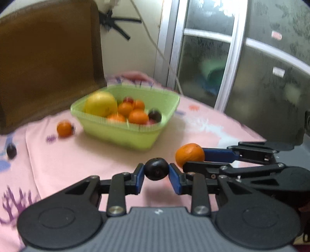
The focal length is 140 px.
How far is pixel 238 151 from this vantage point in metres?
0.163

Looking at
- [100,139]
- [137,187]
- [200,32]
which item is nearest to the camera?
[137,187]

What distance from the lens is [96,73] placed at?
40.0cm

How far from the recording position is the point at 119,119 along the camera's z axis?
223 mm

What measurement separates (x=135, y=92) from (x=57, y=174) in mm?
244

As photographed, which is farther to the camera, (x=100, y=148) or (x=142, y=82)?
(x=142, y=82)

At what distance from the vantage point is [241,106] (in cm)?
42.6

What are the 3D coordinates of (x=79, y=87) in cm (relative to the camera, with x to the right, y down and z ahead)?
(-23.6, -13.7, 37.1)

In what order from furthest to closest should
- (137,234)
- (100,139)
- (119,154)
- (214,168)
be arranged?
(100,139), (119,154), (214,168), (137,234)

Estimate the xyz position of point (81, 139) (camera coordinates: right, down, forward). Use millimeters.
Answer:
(-133, 11, 225)

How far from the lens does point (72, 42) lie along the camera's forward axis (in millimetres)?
288

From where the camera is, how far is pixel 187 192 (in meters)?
0.105

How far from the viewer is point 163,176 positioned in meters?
0.148

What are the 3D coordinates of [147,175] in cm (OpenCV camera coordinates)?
(-1.2, 4.5, 14.8)

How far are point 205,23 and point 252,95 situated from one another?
0.317 metres

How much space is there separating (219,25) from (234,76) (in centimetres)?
20.5

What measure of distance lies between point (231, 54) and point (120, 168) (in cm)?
44.3

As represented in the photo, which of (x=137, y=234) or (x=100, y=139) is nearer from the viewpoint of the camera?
(x=137, y=234)

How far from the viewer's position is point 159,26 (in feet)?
1.604

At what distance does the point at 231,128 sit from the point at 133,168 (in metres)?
0.248

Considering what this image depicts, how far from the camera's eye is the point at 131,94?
33.1 centimetres

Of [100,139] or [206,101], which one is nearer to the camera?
[100,139]

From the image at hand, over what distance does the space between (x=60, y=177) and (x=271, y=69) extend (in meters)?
0.548
